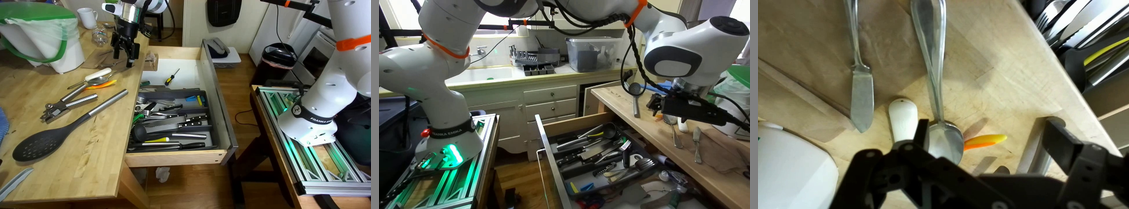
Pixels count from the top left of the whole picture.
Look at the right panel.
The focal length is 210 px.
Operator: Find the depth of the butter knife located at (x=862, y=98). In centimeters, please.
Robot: It's roughly 20.8 cm from the lens.
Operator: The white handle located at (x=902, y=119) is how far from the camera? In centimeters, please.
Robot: Looks like 22.3 cm.
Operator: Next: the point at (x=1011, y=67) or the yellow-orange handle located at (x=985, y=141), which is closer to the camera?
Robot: It's the point at (x=1011, y=67).
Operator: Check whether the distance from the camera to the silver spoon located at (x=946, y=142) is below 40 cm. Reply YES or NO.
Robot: YES
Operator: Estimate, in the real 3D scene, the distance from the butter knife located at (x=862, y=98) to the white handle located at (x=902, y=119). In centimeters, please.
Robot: 4.5 cm or so.
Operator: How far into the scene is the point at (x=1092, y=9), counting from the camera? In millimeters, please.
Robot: Approximately 331 mm.
